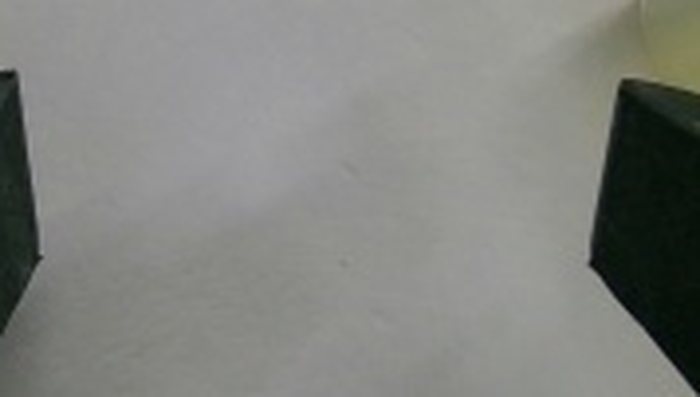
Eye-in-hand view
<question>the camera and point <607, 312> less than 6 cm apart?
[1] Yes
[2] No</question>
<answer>[2]</answer>
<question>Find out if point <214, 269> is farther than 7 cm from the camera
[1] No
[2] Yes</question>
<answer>[2]</answer>
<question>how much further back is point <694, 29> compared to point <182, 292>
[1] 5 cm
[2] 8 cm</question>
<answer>[1]</answer>
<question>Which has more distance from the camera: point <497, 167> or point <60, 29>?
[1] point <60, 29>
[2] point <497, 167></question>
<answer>[2]</answer>
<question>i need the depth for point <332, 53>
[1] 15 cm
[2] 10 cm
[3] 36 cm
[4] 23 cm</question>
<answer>[1]</answer>
